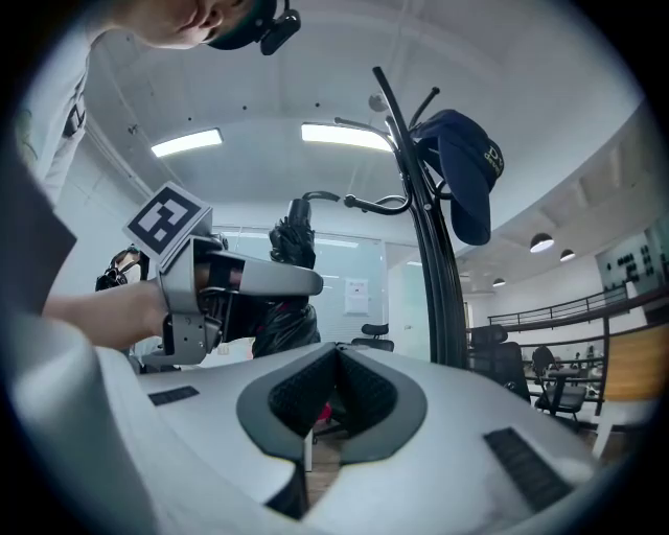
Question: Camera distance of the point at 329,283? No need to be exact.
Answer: 2.1 metres

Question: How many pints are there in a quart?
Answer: There are two pints in a quart.

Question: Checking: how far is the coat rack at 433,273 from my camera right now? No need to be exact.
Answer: 0.2 metres

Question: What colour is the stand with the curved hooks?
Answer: The stand is black.

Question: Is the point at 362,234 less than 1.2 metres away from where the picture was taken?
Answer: No

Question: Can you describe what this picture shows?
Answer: A fisheye view from a gripper shows a person using another gripper device beside a stand with a cap on it, in an office with chairs and ceiling lights.

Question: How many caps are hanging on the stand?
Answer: There is one cap hanging on the stand.

